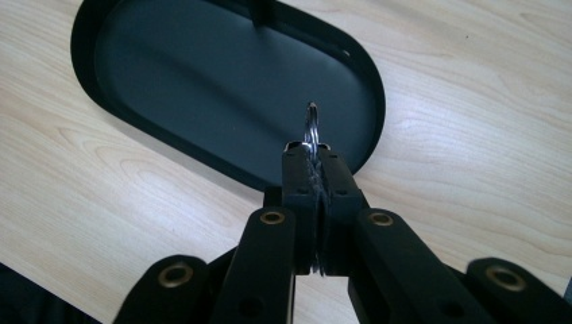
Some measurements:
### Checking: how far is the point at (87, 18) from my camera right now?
0.280 m

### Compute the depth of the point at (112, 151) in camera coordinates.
0.286 m

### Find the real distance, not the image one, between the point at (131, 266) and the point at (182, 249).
0.052 m

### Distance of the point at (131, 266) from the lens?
0.273 m

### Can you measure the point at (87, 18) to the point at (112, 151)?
0.130 m

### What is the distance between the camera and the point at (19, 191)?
0.291 m

